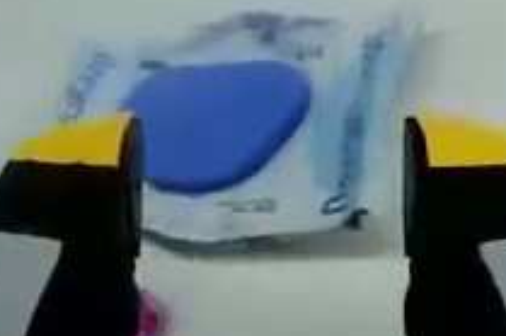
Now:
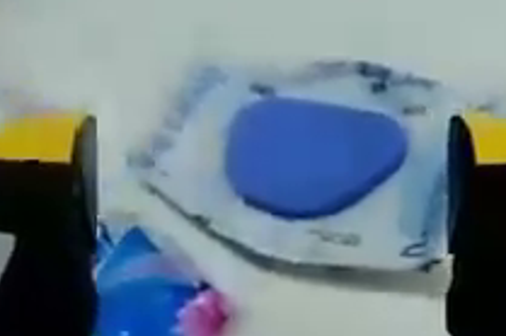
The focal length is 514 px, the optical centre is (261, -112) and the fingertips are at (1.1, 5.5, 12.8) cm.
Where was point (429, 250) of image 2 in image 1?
[350, 201]
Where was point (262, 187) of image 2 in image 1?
[167, 166]
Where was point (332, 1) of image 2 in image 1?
out of view
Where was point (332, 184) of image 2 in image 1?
[238, 149]
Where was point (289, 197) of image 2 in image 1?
[195, 171]
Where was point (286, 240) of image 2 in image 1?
[197, 218]
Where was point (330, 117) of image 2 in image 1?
[225, 77]
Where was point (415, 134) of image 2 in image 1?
[315, 79]
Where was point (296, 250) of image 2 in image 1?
[209, 227]
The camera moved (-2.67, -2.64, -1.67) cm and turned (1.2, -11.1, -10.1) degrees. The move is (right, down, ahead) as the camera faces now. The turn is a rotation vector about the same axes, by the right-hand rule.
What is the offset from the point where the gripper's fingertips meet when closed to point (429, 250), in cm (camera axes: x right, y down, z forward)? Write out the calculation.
Same point in image 1: (350, 201)
Lens distortion: too large to triangulate
Estimated depth ≈ 15.6 cm
Right of the camera ≈ 6.6 cm
Down from the camera ≈ 14.2 cm
Offset = (right, down, depth) - fingertips = (6.6, 14.2, 15.6) - (1.1, 5.5, 12.8) = (5.5, 8.7, 2.8) cm
Would closing now pinch that exact spot? no
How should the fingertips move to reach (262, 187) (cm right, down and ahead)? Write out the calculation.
Same point in image 1: (167, 166)
Lens distortion: too large to triangulate
Estimated depth ≈ 23.5 cm
Right of the camera ≈ 0.0 cm
Down from the camera ≈ 15.6 cm
Offset = (right, down, depth) - fingertips = (0.0, 15.6, 23.5) - (1.1, 5.5, 12.8) = (-1.1, 10.1, 10.7) cm
Would closing now pinch that exact spot? no
